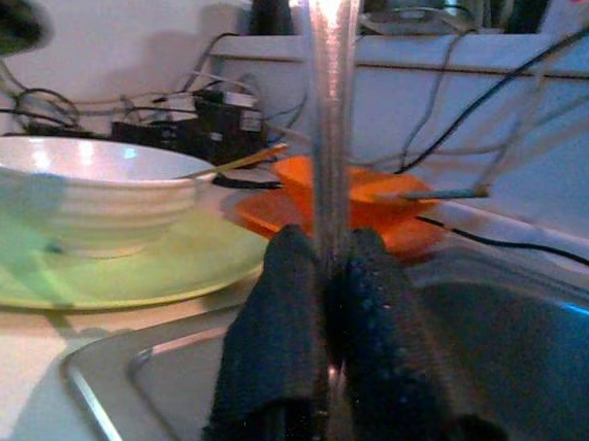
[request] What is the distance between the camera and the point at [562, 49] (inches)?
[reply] The camera sees the point at [562, 49] at a depth of 15.9in.
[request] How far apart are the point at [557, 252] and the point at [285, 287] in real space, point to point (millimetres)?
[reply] Measured in 3D, the distance from the point at [557, 252] to the point at [285, 287] is 459mm.
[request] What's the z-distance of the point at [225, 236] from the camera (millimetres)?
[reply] Relative to the camera, the point at [225, 236] sits at a depth of 337mm.
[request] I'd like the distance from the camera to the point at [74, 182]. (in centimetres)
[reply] The z-distance from the camera to the point at [74, 182] is 22.9cm.
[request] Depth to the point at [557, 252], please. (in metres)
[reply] In camera coordinates, the point at [557, 252] has a depth of 0.434m.
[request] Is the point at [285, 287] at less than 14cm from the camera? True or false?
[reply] true
